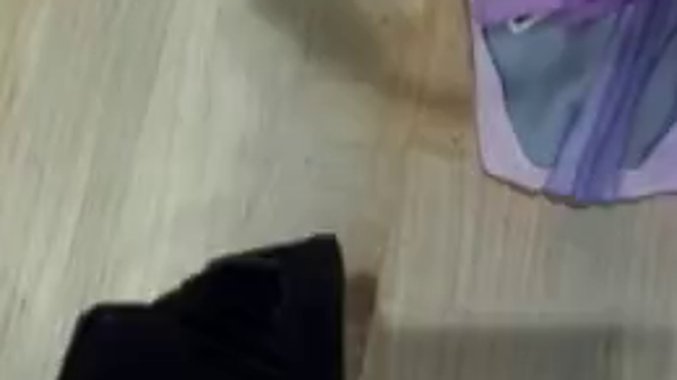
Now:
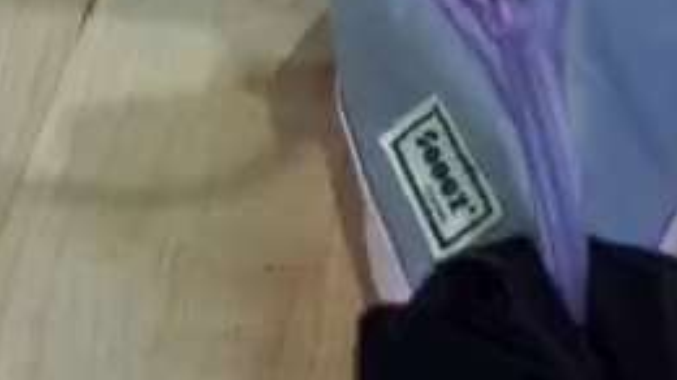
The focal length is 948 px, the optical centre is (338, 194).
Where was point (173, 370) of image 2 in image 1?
[309, 107]
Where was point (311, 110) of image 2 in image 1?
out of view
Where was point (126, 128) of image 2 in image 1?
out of view
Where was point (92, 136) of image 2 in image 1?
out of view
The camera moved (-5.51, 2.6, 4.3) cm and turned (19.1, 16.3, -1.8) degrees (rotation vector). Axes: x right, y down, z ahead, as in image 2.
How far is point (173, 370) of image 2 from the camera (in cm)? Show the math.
In image 1: (309, 107)
Lens distortion: small
Corrected for the turn = (309, 107) rotated by (-19.1, -16.3, 1.8) degrees = (20, 428)
Shift in x = 20 - 173 = -153 px
Pixels from centre = 20 - 338 = -318 px
Depth = (focal length * move right - pixels from centre * move ahead) / shift = (948 * (-5.51) - (-318) * 4.3) / (-153) = (-5223.48 - (-1367.4)) / (-153) = -3856.08 / (-153) = 25.2 cm
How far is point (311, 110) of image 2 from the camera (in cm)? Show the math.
In image 1: out of view, so can't triangulate
Depth: about 30.3 cm
